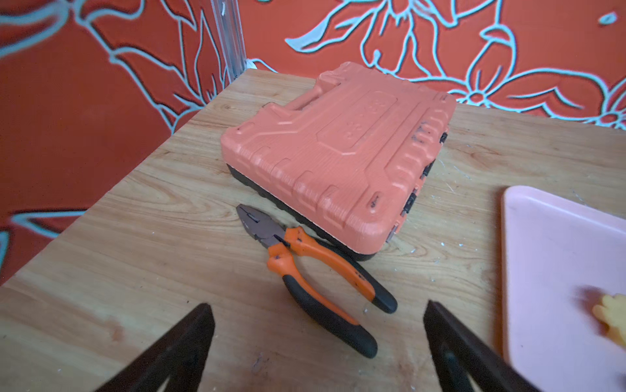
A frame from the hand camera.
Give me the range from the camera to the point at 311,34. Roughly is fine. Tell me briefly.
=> The point at 311,34 appears at a camera distance of 0.43 m.
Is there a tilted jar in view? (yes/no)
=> No.
